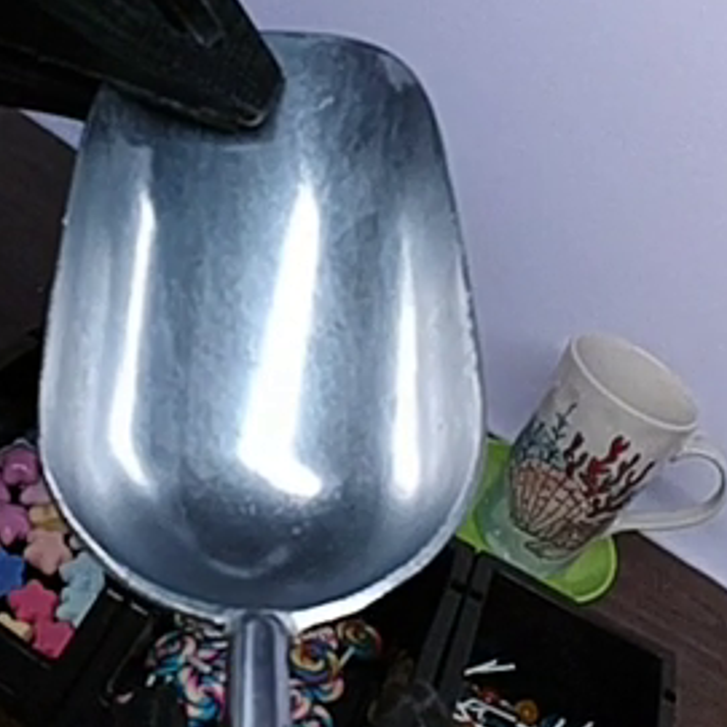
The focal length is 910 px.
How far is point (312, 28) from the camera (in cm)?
70.6
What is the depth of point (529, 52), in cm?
62.4
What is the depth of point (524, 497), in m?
0.51
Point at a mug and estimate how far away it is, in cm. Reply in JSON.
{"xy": [618, 417], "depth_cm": 46.6}
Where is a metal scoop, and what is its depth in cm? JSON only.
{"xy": [266, 390], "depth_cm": 13.7}
